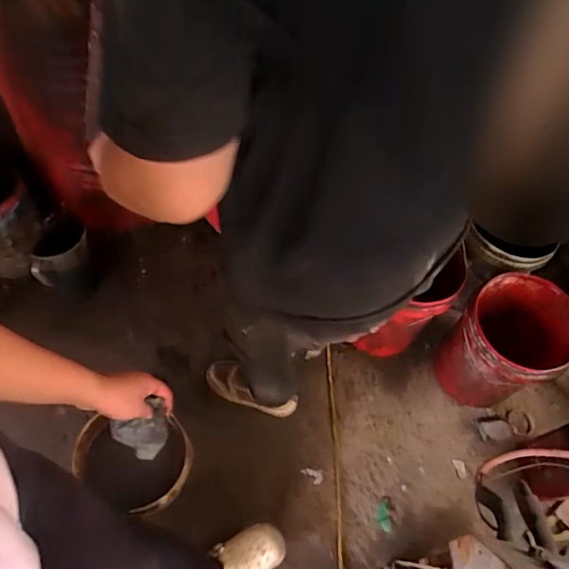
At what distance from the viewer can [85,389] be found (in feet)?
1.804

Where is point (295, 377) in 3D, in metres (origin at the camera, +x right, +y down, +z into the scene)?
(0.023, 0.186, 0.930)

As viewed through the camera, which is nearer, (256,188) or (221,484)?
(256,188)

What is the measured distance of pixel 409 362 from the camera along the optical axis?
1.510 m

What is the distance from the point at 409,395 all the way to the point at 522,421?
342 mm

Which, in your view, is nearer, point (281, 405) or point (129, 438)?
point (129, 438)

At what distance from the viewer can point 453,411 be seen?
4.636ft

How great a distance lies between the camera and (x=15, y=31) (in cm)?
113.9

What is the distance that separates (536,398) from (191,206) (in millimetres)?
1431

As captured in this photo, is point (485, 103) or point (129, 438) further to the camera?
point (485, 103)

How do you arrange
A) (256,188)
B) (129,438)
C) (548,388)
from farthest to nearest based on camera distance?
(548,388) → (129,438) → (256,188)

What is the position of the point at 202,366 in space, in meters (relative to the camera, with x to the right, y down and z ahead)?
(-0.246, 0.249, 1.427)

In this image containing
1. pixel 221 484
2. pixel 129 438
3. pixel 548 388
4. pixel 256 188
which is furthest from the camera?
pixel 548 388

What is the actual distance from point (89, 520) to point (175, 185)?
0.531 meters

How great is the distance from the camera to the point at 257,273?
629mm

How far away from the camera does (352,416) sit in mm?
1407

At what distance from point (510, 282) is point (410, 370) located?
1.332ft

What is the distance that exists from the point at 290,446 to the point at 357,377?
0.308m

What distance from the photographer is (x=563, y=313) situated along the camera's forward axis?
1301mm

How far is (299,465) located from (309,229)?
987mm

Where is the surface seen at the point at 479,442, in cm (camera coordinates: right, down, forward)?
(57.1, 46.3, 135.3)

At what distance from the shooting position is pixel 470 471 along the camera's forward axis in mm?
1325

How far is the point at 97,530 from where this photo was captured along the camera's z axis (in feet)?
2.228
